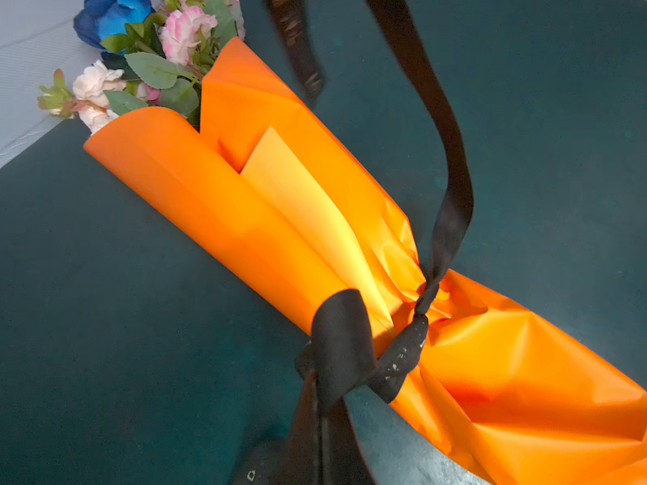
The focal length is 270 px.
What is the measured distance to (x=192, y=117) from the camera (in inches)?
10.34

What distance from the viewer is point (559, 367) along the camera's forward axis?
0.177m

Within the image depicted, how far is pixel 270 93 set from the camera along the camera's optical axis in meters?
0.217

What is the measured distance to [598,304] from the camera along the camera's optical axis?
0.237 meters

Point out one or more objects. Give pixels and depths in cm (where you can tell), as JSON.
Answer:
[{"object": "black ribbon", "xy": [341, 335]}, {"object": "blue rose", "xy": [112, 19], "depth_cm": 23.9}]

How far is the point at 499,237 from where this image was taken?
0.837 ft

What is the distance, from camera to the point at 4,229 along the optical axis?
259 mm

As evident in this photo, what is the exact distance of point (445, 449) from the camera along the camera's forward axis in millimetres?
184

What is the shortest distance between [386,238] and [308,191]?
6.5cm

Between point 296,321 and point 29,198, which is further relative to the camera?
point 29,198

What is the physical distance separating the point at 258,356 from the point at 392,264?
0.423 ft

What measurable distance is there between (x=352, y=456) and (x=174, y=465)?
0.701ft

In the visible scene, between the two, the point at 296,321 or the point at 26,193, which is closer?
the point at 296,321

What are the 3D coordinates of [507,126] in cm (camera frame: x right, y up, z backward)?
(19.9, 11.8, -29.3)

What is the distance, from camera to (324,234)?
19.7 centimetres

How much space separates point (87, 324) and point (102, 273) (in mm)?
42

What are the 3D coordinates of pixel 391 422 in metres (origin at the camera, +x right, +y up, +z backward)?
(0.052, -0.128, -0.211)

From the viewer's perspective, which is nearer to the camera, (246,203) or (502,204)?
(246,203)
